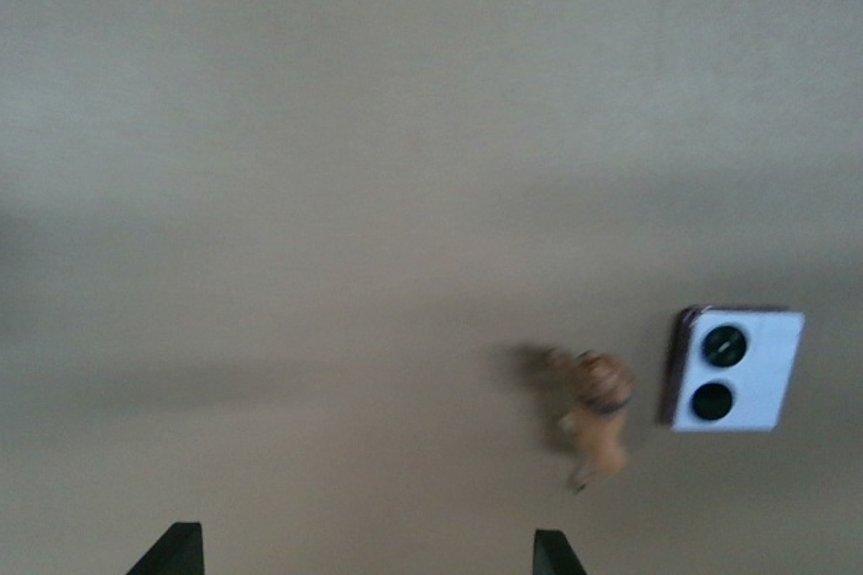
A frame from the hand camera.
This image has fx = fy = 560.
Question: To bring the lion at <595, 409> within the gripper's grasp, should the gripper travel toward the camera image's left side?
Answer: no

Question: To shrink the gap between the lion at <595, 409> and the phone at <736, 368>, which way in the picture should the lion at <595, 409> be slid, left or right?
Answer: right

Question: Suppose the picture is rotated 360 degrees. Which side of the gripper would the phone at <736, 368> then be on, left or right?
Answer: right

